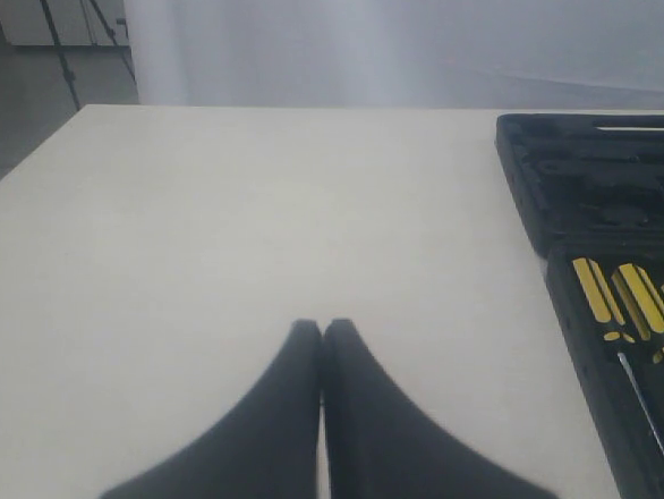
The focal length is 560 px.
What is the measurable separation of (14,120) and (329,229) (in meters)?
2.619

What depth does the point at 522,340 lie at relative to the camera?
0.358m

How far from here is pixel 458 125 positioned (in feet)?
2.036

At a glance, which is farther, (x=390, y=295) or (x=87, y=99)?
(x=87, y=99)

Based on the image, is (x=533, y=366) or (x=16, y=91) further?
(x=16, y=91)

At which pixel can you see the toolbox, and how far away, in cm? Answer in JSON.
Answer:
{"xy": [602, 167], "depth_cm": 47.8}

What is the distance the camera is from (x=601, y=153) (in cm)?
50.0

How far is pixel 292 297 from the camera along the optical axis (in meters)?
0.397

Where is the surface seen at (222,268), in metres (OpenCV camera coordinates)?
(-0.083, 0.014, 0.426)

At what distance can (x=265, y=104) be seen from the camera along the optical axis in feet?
2.745

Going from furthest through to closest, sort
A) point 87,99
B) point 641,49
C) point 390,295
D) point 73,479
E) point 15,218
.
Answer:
point 87,99
point 641,49
point 15,218
point 390,295
point 73,479

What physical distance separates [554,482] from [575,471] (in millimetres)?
14

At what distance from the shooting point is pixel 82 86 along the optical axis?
2.772 m

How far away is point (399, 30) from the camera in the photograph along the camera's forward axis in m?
0.761

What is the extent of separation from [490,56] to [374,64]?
0.526ft

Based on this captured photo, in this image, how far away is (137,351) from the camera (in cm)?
36.1

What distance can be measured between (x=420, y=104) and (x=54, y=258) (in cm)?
55.8

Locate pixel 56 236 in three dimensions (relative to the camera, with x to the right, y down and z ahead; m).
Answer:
(-0.229, -0.011, 0.465)
